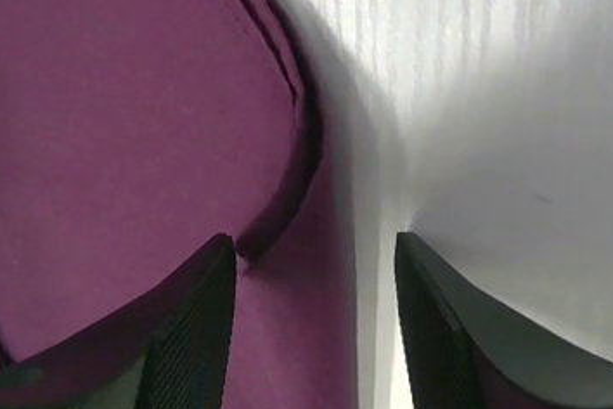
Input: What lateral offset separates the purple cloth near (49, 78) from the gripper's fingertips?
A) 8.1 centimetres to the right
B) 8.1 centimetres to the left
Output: B
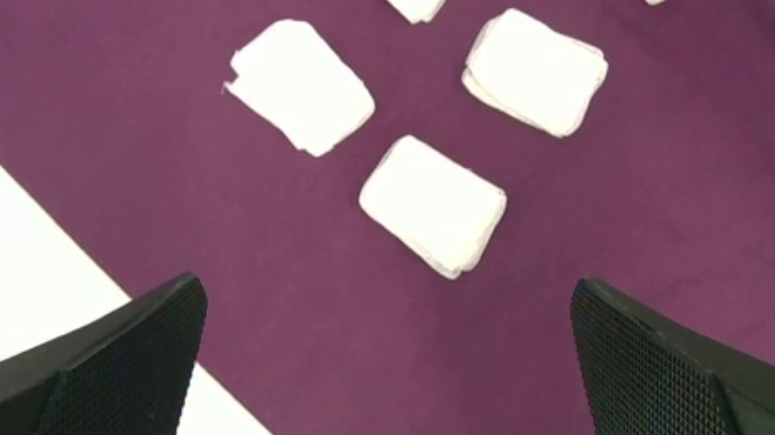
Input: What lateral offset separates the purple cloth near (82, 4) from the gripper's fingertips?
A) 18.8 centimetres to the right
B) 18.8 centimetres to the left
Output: B
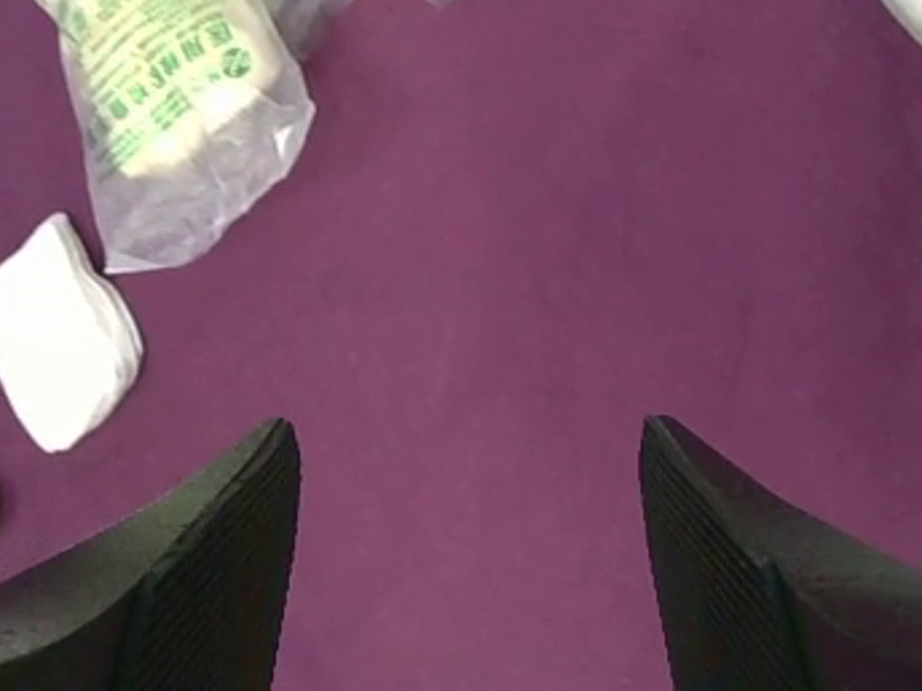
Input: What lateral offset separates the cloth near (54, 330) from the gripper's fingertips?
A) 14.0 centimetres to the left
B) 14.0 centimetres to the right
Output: A
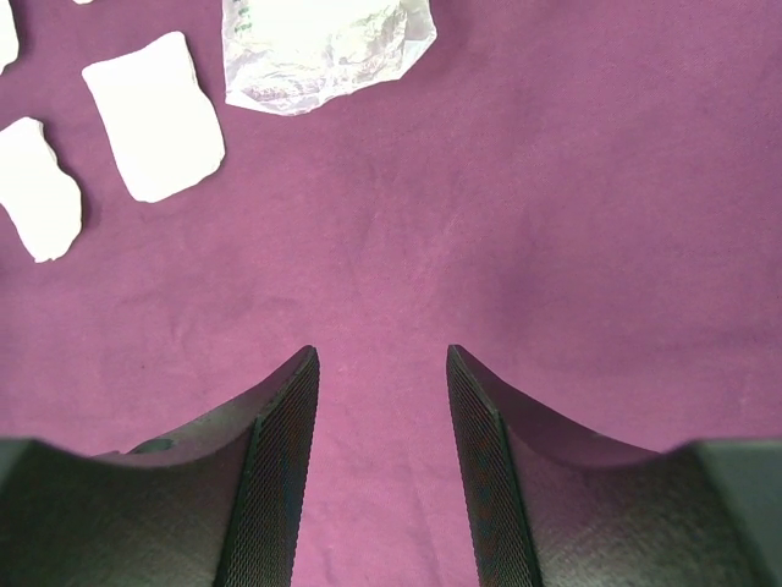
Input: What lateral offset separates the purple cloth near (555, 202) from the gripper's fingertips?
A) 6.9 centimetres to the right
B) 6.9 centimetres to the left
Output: A
